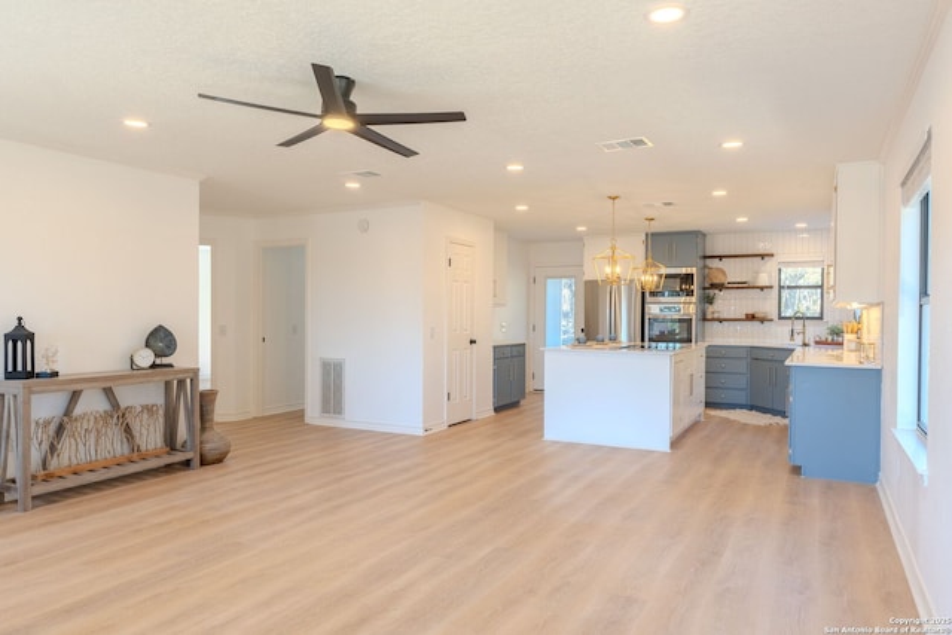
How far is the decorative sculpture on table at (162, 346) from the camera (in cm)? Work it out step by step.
Edges: (160, 324), (160, 366)
True span ≈ 33.2 cm
Apparent span = 366 - 324 = 42 px
Focal length ≈ 660 px
Depth = focal length * true span / apparent span = 660 * 33.2 / 42 = 521.7 cm
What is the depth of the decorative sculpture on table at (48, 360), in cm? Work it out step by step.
Edges: (47, 346), (47, 378)
True span ≈ 22.1 cm
Apparent span = 378 - 346 = 32 px
Depth = focal length * true span / apparent span = 660 * 22.1 / 32 = 455.8 cm
